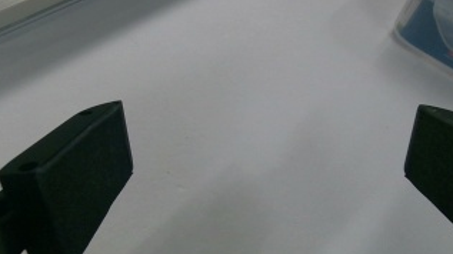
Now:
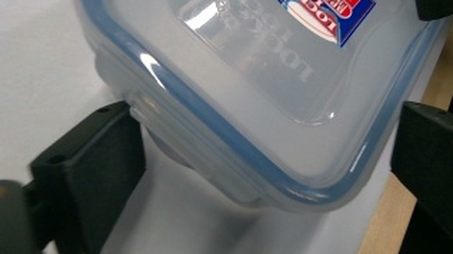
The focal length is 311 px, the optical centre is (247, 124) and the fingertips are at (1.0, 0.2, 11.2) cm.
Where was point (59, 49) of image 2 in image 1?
[272, 67]
